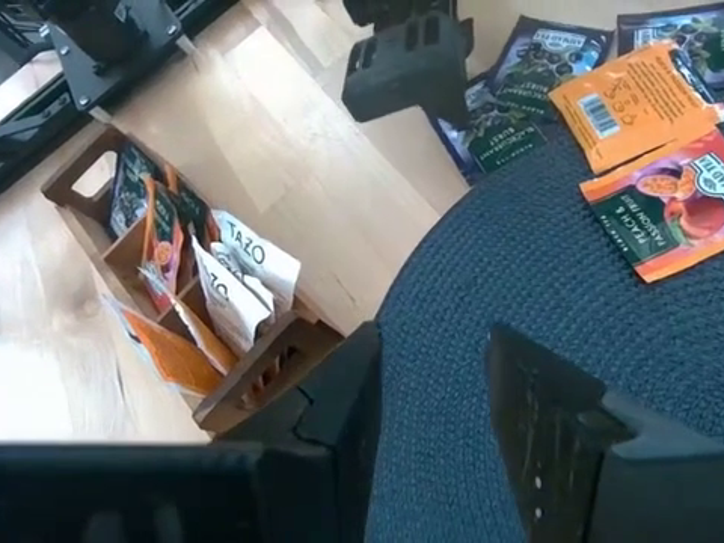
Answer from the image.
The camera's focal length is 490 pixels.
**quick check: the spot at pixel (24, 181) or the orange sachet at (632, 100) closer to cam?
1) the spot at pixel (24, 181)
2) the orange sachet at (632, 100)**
2) the orange sachet at (632, 100)

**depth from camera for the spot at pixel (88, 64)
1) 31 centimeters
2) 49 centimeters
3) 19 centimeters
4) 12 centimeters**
2) 49 centimeters

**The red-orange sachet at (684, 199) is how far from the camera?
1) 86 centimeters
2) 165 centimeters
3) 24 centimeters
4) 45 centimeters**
3) 24 centimeters

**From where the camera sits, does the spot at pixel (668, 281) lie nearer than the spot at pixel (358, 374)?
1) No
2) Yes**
1) No

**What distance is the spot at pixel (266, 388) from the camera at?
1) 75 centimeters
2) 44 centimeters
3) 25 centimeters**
3) 25 centimeters

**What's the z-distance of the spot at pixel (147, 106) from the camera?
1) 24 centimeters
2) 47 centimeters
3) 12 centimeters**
2) 47 centimeters

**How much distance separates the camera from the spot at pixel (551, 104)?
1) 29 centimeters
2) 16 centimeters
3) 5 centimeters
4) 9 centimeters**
1) 29 centimeters

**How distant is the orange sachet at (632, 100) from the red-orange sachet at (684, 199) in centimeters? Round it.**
7 centimeters

